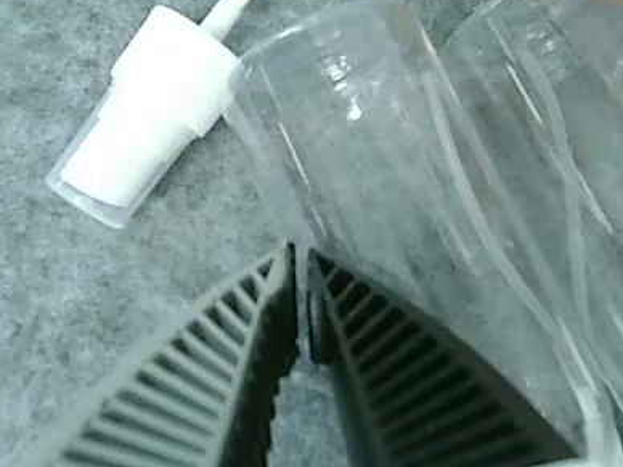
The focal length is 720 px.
**Can you tell how far the point at (118, 454) is from the camera, in cm? Digits only.**
8.9

**nearer the camera? the point at (506, 459) or the point at (196, 339)**
point at (506, 459)

**depth of the point at (73, 421)
(in cm) Digits only.**
9.4

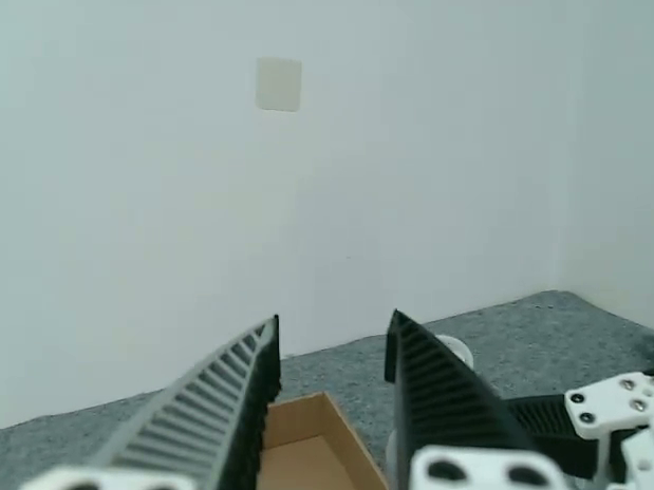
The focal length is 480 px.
**Can you tell how far the point at (580, 243) is from the camera, in cm? Digits only.**
81.2

**nearer the camera? the point at (398, 187) or the point at (213, 435)**
point at (213, 435)

**depth of the point at (390, 188)
(in cm) Digits only.**
67.3

